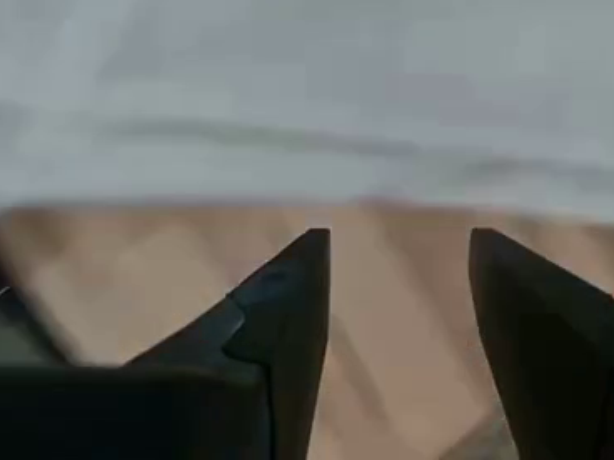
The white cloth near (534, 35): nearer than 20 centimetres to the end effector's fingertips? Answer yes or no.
yes
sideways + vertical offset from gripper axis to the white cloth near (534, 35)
right 7.2 centimetres, then up 2.1 centimetres
